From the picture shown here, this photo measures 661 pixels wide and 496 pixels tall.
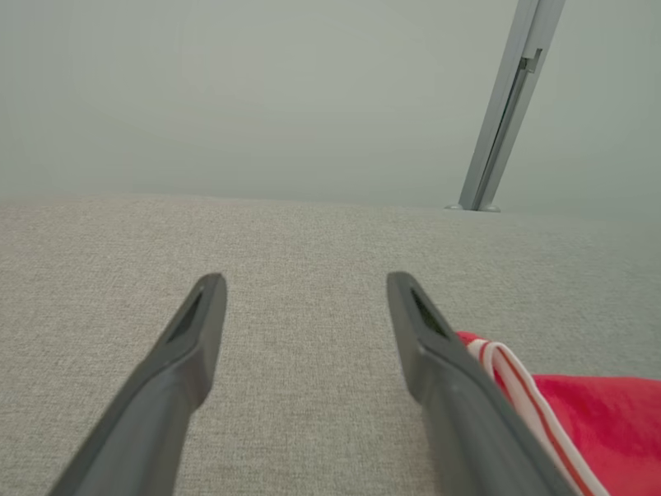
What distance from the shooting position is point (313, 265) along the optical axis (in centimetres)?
30.6

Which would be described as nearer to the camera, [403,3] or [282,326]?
[282,326]

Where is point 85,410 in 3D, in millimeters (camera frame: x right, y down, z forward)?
(-120, 80, 188)

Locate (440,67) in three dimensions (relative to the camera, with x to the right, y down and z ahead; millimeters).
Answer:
(172, -281, 630)

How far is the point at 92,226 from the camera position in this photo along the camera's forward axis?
13.40 inches

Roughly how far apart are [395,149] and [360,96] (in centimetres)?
10.9

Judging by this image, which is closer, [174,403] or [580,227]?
[174,403]

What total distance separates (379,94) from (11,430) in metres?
0.618

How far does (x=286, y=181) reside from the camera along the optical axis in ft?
2.345

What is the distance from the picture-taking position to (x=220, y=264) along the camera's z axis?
0.299 m

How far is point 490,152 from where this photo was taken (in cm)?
71.6

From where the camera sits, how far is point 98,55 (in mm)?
591

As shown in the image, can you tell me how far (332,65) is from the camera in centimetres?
61.9

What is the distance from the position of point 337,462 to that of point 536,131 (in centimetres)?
69.3

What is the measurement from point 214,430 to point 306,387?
0.051 meters

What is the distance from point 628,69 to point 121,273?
2.585 feet

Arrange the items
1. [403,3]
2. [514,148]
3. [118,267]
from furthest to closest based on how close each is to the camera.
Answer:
[514,148], [403,3], [118,267]

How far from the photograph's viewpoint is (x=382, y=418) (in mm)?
199

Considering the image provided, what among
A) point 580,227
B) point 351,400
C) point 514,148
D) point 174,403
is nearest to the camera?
point 174,403

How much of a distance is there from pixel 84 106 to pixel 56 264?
1.507ft

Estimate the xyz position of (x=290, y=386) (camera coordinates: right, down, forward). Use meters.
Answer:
(-0.021, 0.073, 0.210)

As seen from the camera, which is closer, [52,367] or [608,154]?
[52,367]

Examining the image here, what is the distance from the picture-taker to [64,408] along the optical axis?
0.617 feet
